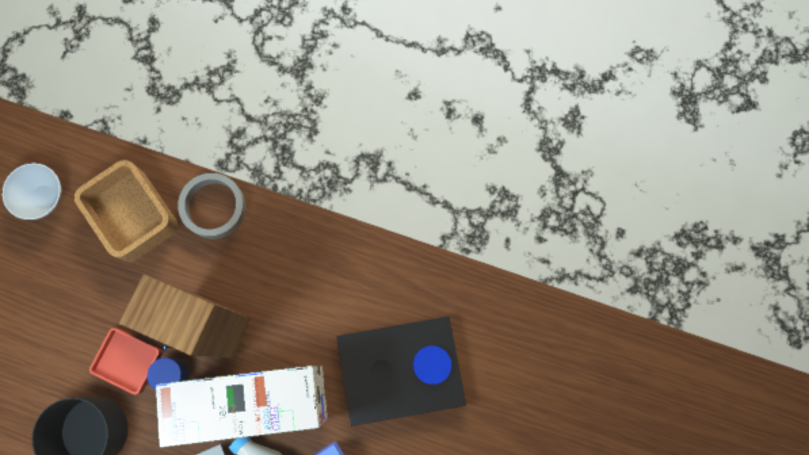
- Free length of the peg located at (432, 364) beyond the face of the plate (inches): 0.3in
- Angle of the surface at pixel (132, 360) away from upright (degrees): 90 degrees
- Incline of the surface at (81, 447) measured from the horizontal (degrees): 0 degrees
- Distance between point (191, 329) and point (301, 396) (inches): 6.3in
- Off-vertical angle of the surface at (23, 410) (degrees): 90 degrees
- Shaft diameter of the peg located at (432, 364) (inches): 2.1in
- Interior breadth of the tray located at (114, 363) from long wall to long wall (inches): 2.6in
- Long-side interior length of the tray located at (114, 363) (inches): 2.9in
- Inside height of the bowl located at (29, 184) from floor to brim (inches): 1.4in
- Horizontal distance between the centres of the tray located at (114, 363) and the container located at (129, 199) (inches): 8.6in
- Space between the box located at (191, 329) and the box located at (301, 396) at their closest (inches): 1.1in
